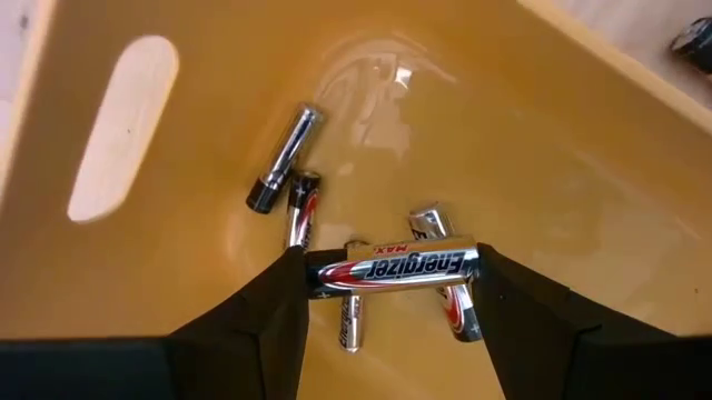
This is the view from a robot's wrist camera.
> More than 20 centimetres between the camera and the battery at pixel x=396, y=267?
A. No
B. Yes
A. No
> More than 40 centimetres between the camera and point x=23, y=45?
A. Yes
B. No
B. No
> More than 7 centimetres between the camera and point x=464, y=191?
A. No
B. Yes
B. Yes
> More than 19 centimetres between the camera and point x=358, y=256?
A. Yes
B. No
B. No
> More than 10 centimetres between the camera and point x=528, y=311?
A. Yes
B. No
B. No
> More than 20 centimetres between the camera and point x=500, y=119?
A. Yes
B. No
B. No
